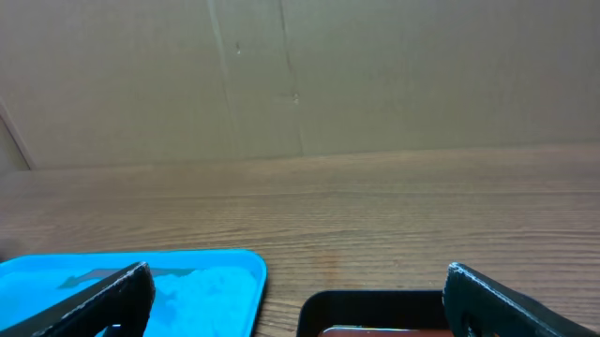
Which one's further back, the spot at pixel x=478, y=292 or the spot at pixel x=457, y=149?
a: the spot at pixel x=478, y=292 b: the spot at pixel x=457, y=149
=> b
How far away from the viewer does the spot at pixel x=143, y=150 sit?
a: 261 centimetres b: 76 centimetres c: 41 centimetres d: 140 centimetres
=> b
Range to the spot at pixel x=473, y=215?
a: 80 centimetres b: 39 centimetres c: 330 centimetres d: 162 centimetres
=> b
